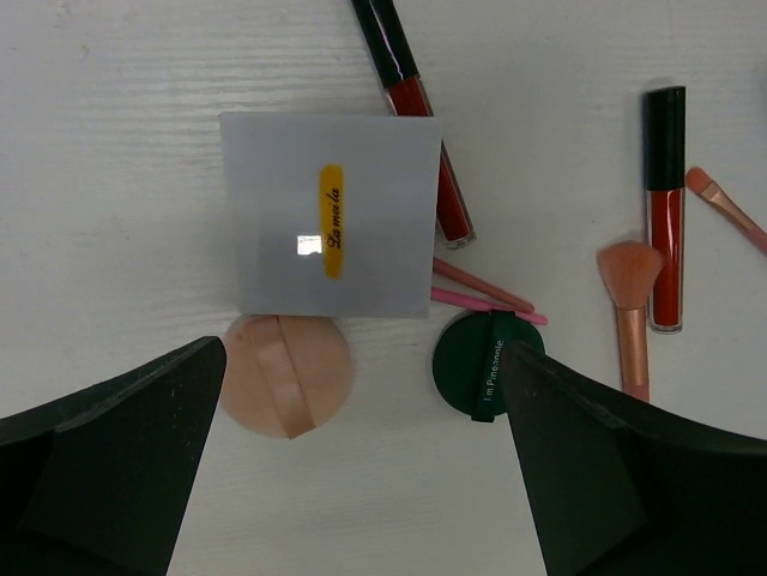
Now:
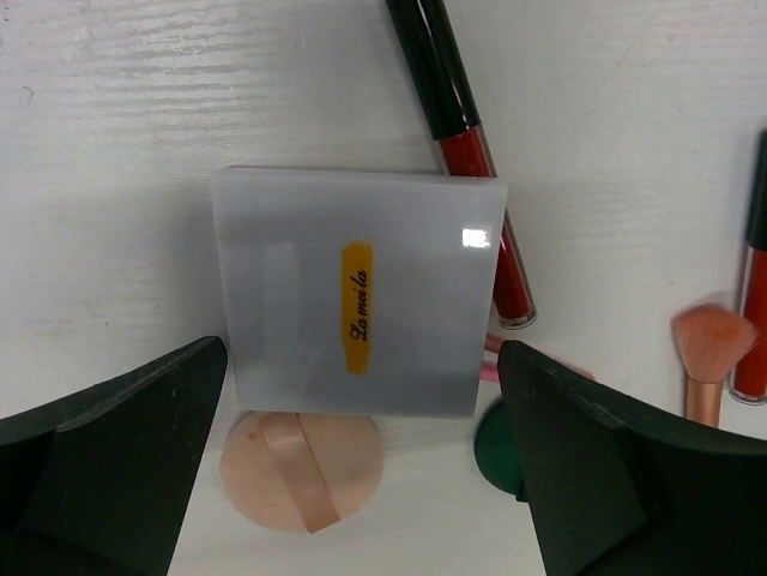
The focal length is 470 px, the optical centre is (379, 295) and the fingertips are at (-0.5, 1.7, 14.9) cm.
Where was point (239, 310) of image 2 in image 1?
[240, 223]
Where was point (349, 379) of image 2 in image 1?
[327, 282]
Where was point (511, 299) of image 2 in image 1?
[452, 221]
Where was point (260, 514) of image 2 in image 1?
[246, 417]
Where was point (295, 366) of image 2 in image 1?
[283, 272]
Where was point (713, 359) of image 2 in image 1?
[631, 285]
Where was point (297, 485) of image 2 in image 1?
[278, 389]
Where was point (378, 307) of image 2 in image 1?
[348, 220]
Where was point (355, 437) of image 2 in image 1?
[327, 345]
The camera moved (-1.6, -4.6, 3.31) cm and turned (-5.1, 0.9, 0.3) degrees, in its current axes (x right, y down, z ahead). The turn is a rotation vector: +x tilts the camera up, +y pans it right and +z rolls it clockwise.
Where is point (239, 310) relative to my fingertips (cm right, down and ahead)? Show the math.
Match in image 1: (240, 223)
Lens distortion: small
With the camera's turn undone = (240, 223) rotated by (5.1, -0.9, -0.3) degrees = (229, 180)
Disparity in y = 180 − 310 = -130 px
Pixels from centre = 180 − 295 = -115 px
Depth = (focal length × move down − pixels from centre × move ahead) / disparity = (470 × (-4.6) − (-115) × 3.31) / (-130) = (-2162 − (-380.65)) / (-130) = -1781.35 / (-130) = 13.7 cm
Right of the camera = (x − centre x) × depth / focal length = (239 − 379) × 13.7 / 470 = -4.1 cm
Down from the camera = (y − centre y) × depth / focal length = (310 − 295) × 13.7 / 470 = 0.4 cm
Offset = (right, down, depth) − fingertips = (-4.1, 0.4, 13.7) − (-0.5, 1.7, 14.9) = (-3.6, -1.3, -1.2) cm
Between the fingers? maybe
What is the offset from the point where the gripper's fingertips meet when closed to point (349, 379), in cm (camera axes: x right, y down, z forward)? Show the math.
Match in image 1: (327, 282)
Lens distortion: small
With the camera's turn undone = (327, 282) rotated by (5.1, -0.9, -0.3) degrees = (319, 240)
Disparity in y = 240 − 379 = -139 px
Pixels from centre = 240 − 295 = -55 px
Depth = (focal length × move down − pixels from centre × move ahead) / disparity = (470 × (-4.6) − (-55) × 3.31) / (-139) = (-2162 − (-182.05)) / (-139) = -1979.95 / (-139) = 14.2 cm
Right of the camera = (x − centre x) × depth / focal length = (349 − 379) × 14.2 / 470 = -0.9 cm
Down from the camera = (y − centre y) × depth / focal length = (379 − 295) × 14.2 / 470 = 2.5 cm
Offset = (right, down, depth) − fingertips = (-0.9, 2.5, 14.2) − (-0.5, 1.7, 14.9) = (-0.4, 0.8, -0.7) cm
Between the fingers? yes
